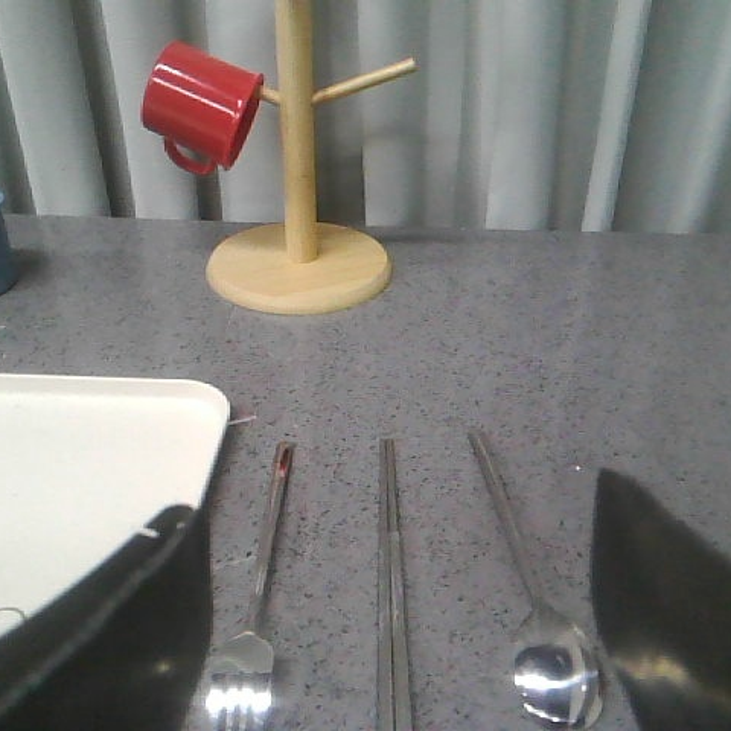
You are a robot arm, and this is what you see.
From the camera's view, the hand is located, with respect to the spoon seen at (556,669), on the left.
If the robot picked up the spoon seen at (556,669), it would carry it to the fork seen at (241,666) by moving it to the left in the frame.
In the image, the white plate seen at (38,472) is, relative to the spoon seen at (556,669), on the left.
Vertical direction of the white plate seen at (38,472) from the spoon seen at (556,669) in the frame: up
